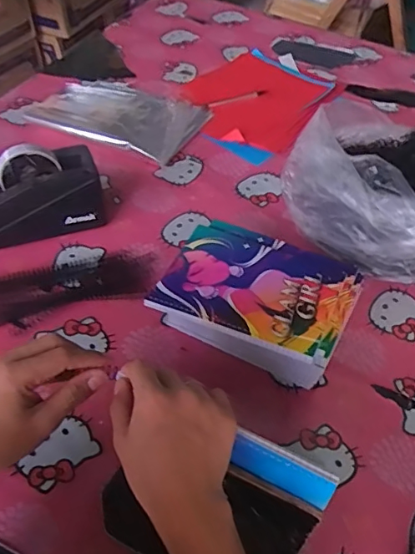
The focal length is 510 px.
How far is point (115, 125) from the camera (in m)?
0.881
